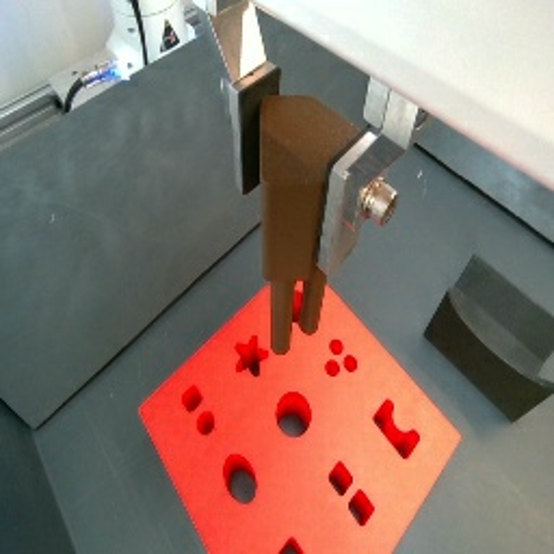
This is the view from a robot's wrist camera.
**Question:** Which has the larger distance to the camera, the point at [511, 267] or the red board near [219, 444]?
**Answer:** the point at [511, 267]

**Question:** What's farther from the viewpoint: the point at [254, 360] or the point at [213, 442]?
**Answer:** the point at [254, 360]

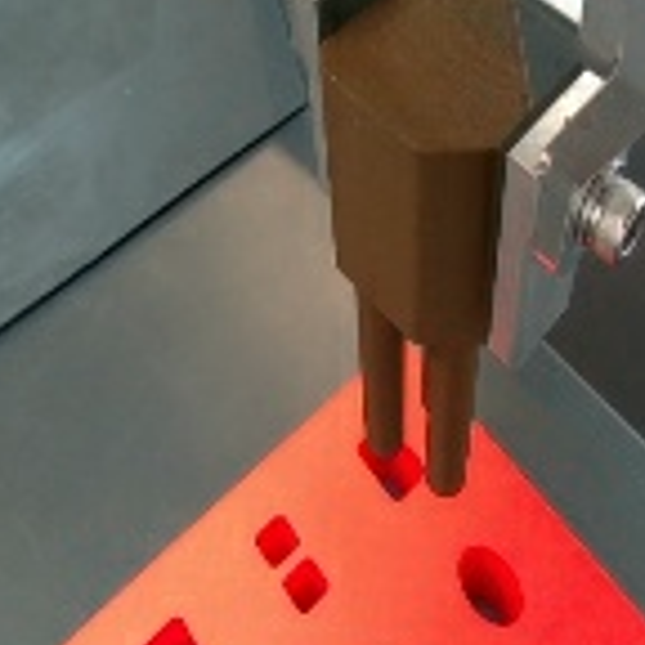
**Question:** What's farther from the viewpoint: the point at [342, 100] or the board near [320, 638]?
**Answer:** the board near [320, 638]

